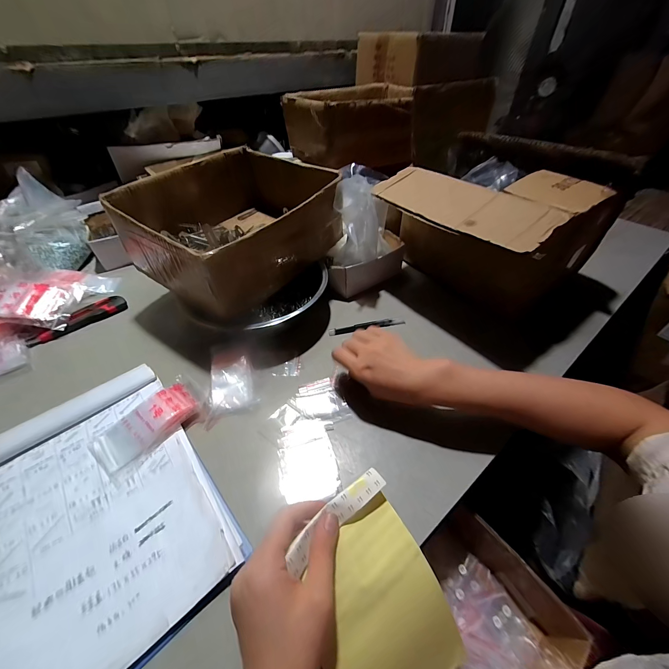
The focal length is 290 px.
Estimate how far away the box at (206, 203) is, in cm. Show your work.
Edge pixels: (112, 223), (342, 223)
Actual size parallel to the image plane ≈ 41.0 cm
Apparent size = 342 - 112 = 230 px
Depth = focal length × actual size / apparent size = 290 × 41.0 / 230 = 51.7 cm
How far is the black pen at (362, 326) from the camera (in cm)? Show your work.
Edge pixels: (328, 333), (403, 320)
Actual size parallel to the image plane ≈ 13.6 cm
Apparent size = √((403 - 328)² + (333 - 320)²) = 76 px
Depth = focal length × actual size / apparent size = 290 × 13.6 / 76 = 51.9 cm
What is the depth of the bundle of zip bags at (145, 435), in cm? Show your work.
Edge pixels: (98, 463), (190, 392)
Actual size parallel to the image plane ≈ 15.0 cm
Apparent size = √((190 - 98)² + (463 - 392)²) = 116 px
Depth = focal length × actual size / apparent size = 290 × 15.0 / 116 = 37.5 cm
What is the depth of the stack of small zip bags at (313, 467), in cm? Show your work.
Edge pixels: (309, 419), (309, 500)
Actual size parallel to the image plane ≈ 10.0 cm
Apparent size = 500 - 419 = 81 px
Depth = focal length × actual size / apparent size = 290 × 10.0 / 81 = 35.8 cm
